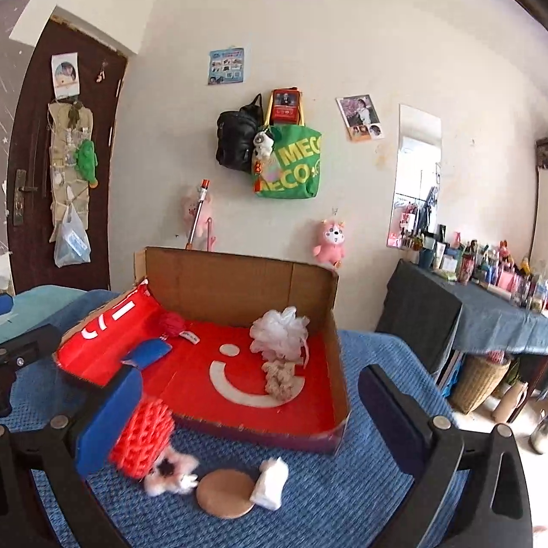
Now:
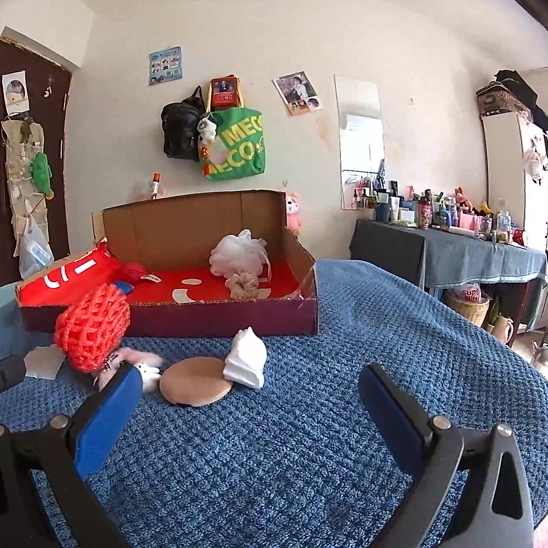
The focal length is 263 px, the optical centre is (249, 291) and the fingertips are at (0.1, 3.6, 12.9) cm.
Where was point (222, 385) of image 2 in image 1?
[247, 505]
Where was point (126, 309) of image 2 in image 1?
[172, 427]
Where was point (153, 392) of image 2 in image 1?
[190, 496]
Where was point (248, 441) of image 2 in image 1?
out of view
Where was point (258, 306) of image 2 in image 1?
[290, 439]
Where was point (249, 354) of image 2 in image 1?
[273, 492]
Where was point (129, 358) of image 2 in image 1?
[170, 459]
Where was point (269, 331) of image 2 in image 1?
[294, 448]
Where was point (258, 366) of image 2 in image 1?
[278, 496]
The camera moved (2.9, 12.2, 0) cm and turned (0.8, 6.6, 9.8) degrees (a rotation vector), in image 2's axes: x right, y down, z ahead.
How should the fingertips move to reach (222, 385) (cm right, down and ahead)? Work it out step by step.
In image 1: (247, 505)
Lens distortion: too large to triangulate
Depth ≈ 16.7 cm
Right of the camera ≈ -1.8 cm
Down from the camera ≈ 6.3 cm
Offset = (right, down, depth) − fingertips = (-1.8, 6.3, 16.7) − (0.1, 3.6, 12.9) = (-1.9, 2.7, 3.8) cm
Between the fingers? no
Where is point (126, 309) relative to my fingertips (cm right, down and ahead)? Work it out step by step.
In image 1: (172, 427)
Lens distortion: too large to triangulate
Depth ≈ 19.9 cm
Right of the camera ≈ -10.1 cm
Down from the camera ≈ 1.5 cm
Offset = (right, down, depth) − fingertips = (-10.1, 1.5, 19.9) − (0.1, 3.6, 12.9) = (-10.2, -2.1, 7.0) cm
Between the fingers? no
